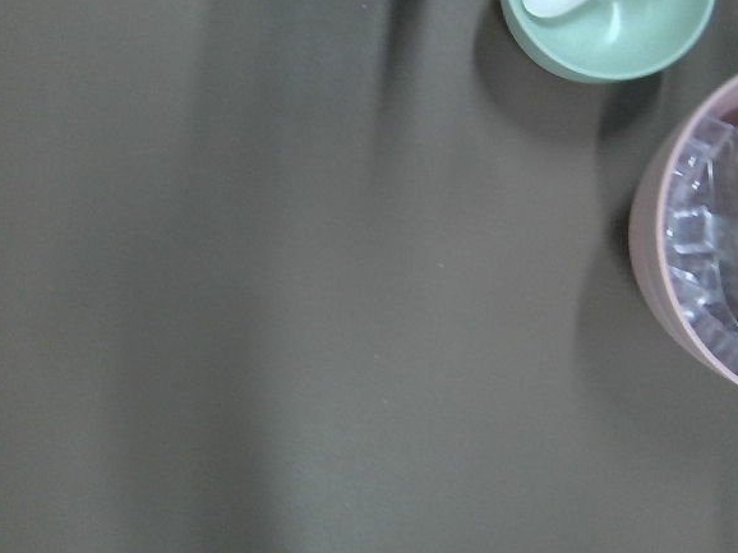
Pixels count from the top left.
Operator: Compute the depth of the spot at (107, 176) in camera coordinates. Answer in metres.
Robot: I'd estimate 0.382 metres.
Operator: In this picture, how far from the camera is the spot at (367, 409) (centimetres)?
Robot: About 39.2 centimetres.
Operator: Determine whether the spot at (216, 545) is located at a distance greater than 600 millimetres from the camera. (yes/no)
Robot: No
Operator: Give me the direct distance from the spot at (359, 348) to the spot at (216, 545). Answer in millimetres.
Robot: About 156 millimetres.
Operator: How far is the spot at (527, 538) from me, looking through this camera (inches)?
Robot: Its depth is about 15.7 inches.
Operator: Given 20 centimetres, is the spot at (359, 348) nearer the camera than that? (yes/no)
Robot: No
